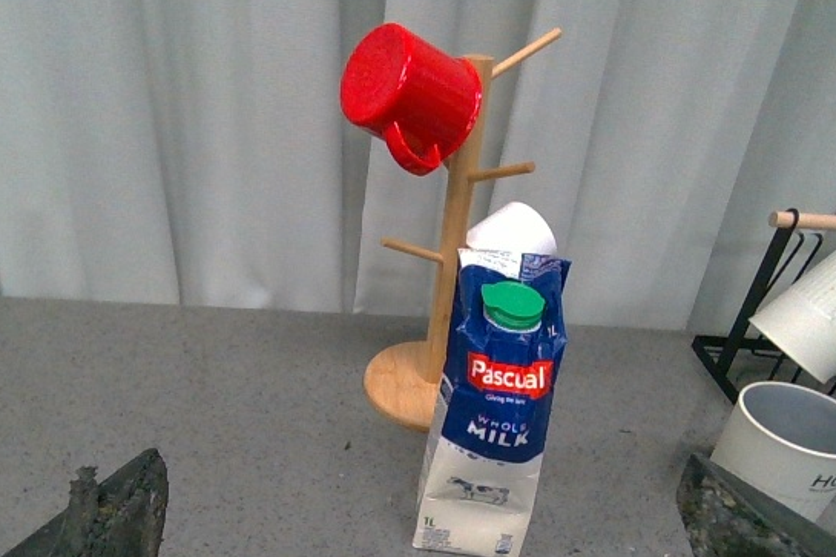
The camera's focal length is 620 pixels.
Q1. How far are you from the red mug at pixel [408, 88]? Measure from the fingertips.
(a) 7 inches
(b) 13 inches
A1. b

